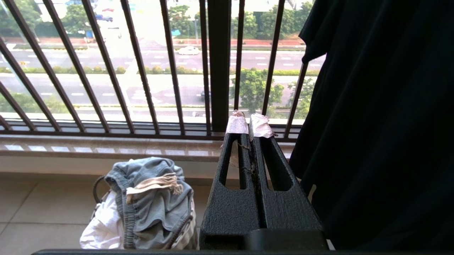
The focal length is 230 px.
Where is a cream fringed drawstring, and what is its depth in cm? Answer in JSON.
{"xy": [164, 181], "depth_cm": 77.2}
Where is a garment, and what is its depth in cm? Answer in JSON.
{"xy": [156, 215], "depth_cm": 72.2}
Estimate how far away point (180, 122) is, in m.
1.281
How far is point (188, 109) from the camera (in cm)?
125.9
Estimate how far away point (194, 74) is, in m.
1.098
